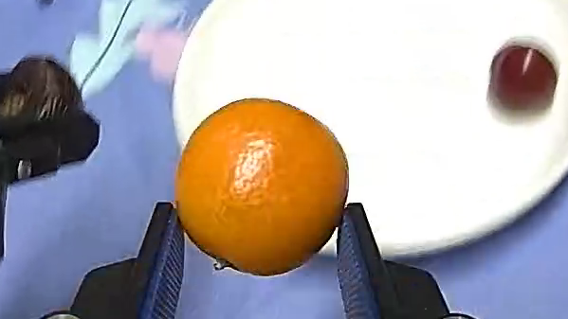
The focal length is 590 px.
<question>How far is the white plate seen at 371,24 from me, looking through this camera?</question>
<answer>In camera coordinates, the white plate seen at 371,24 has a depth of 39 cm.</answer>
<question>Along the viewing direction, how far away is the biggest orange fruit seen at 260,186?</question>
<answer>In this image, the depth of the biggest orange fruit seen at 260,186 is roughly 11 cm.</answer>
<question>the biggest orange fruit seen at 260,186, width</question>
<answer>The span of the biggest orange fruit seen at 260,186 from edge to edge is 3 cm.</answer>
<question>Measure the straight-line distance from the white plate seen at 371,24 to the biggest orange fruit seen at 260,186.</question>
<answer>A string stretched from the white plate seen at 371,24 to the biggest orange fruit seen at 260,186 would measure 30 cm.</answer>
